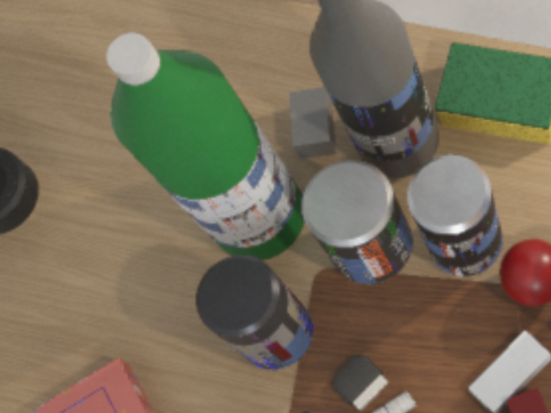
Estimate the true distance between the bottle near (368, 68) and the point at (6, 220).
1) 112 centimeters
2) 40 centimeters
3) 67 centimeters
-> 2) 40 centimeters
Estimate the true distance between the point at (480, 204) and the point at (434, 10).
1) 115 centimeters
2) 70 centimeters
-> 1) 115 centimeters
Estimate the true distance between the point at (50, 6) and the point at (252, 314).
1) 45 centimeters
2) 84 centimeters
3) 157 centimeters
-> 1) 45 centimeters
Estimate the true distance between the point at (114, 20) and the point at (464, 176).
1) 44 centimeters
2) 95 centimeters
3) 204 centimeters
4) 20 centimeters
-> 1) 44 centimeters
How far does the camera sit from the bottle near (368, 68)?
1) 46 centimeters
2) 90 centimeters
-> 2) 90 centimeters
